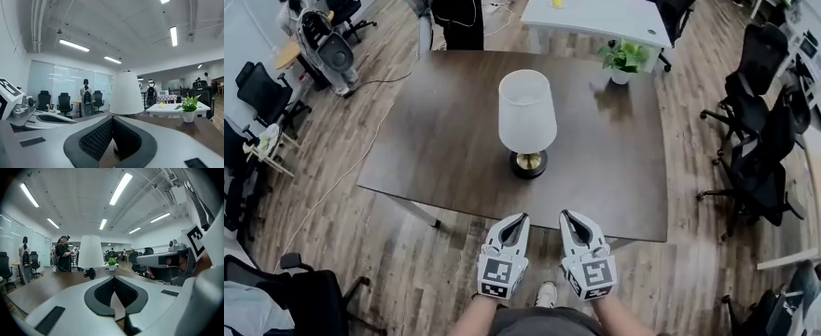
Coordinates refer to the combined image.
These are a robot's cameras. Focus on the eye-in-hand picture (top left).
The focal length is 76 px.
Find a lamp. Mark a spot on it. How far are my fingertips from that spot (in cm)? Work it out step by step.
Where the fingertips would meet: at (110, 113), depth ≈ 10.7 cm
Lamp: at (126, 94), depth ≈ 29.6 cm
Ahead = object depth - fingertip depth = 29.6 - 10.7 = 18.9 cm
Right of the fingertips ≈ 5.2 cm
Down from the fingertips ≈ 1.2 cm
Distance = sqrt(ahead^2 + right^2 + down^2) = sqrt(18.9^2 + 5.2^2 + 1.2^2) = 19.6 cm
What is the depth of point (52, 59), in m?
2.932
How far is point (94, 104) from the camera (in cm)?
341.4
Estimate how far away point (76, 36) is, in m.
3.125
